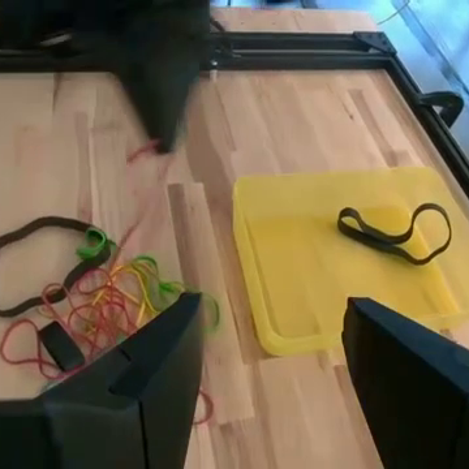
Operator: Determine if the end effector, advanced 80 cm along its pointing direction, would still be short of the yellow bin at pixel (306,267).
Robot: No.
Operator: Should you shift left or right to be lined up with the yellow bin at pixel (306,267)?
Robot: Right.
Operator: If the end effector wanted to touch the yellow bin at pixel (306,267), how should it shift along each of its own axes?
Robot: 6.5 cm right / 14.5 cm down / 33.8 cm forward.
